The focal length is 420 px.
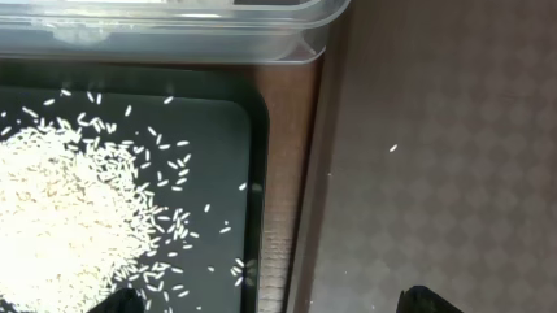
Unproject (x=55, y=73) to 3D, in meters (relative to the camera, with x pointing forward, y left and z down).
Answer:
(0.243, 0.131, -0.049)

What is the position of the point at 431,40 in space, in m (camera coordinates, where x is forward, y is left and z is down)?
(0.256, -0.092, -0.069)

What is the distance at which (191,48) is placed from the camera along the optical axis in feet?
0.72

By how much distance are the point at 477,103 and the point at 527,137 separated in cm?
3.8

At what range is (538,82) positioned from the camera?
25.9 centimetres

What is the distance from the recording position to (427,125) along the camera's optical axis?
0.841 ft

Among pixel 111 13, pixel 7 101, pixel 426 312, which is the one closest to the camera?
pixel 426 312

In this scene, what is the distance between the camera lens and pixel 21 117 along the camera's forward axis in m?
0.25

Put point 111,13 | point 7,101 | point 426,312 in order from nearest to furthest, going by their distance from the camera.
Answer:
point 426,312
point 111,13
point 7,101

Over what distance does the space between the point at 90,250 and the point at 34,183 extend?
51 mm

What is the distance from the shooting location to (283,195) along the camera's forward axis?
0.26 m

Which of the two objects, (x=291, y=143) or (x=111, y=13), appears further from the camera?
(x=291, y=143)

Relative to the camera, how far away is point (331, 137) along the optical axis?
254mm

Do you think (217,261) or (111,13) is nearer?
(111,13)

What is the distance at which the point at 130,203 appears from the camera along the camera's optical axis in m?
0.25

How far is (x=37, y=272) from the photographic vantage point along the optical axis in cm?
24.6

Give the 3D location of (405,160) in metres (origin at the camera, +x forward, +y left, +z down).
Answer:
(0.256, -0.076, 0.002)

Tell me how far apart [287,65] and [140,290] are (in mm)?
161

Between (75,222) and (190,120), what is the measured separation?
0.09 m

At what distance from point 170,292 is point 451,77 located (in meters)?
0.21

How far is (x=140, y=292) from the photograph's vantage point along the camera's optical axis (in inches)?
9.86

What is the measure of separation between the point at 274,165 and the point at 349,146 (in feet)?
0.15
